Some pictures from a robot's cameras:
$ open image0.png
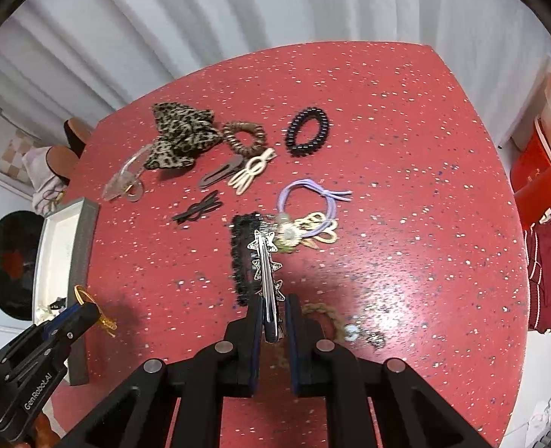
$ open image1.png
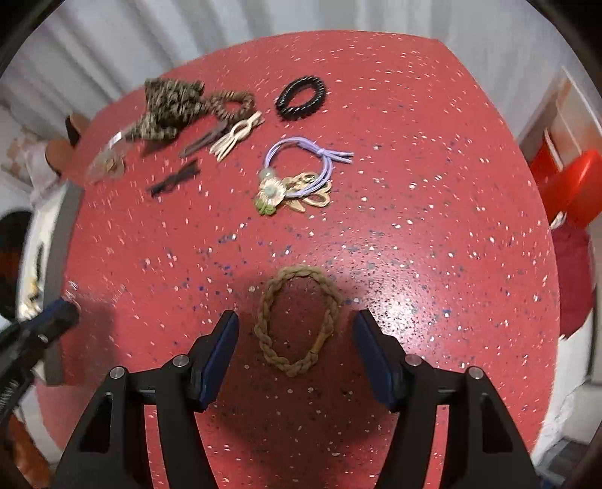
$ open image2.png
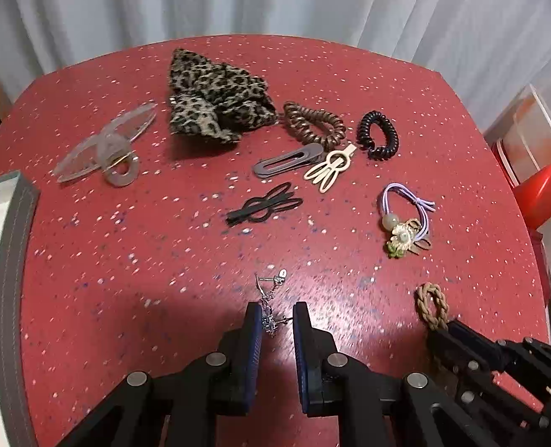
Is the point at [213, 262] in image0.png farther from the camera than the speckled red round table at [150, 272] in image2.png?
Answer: Yes.
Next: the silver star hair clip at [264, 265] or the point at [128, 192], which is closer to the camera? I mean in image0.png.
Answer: The silver star hair clip at [264, 265].
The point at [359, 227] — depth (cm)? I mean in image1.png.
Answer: 13.9 cm.
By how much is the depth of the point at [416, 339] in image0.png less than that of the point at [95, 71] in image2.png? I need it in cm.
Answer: 11.6 cm.
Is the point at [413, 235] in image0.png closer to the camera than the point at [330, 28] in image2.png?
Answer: Yes.
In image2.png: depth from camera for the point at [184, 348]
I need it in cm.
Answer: 13.3 cm.
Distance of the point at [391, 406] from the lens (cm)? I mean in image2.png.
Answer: 5.8 cm.
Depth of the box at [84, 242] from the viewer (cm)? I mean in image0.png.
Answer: 25.9 cm.
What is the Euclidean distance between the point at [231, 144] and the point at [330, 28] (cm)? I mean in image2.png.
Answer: 46.4 cm.
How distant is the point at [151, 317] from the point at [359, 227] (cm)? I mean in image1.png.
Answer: 16.4 cm.
